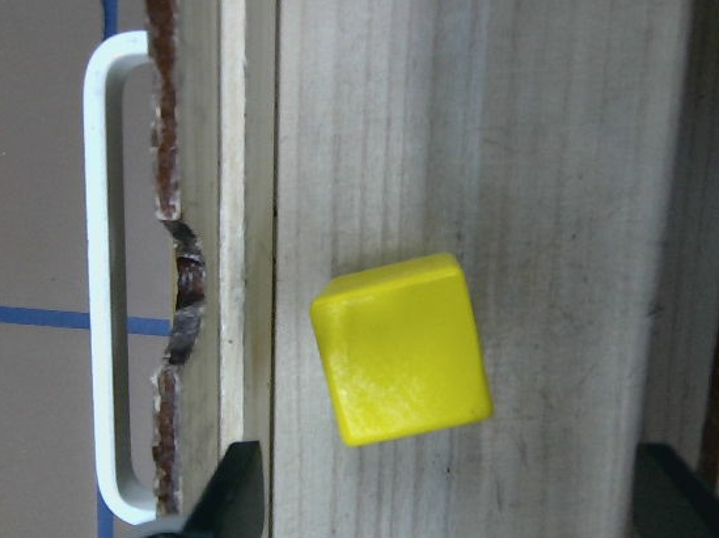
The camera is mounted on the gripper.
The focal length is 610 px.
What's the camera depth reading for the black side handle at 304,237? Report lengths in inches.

black side handle not visible

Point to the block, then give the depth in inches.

402,350, 7.4 inches

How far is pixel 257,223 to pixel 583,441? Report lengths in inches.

5.9

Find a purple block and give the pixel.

not in view

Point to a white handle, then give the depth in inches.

109,288, 8.3 inches

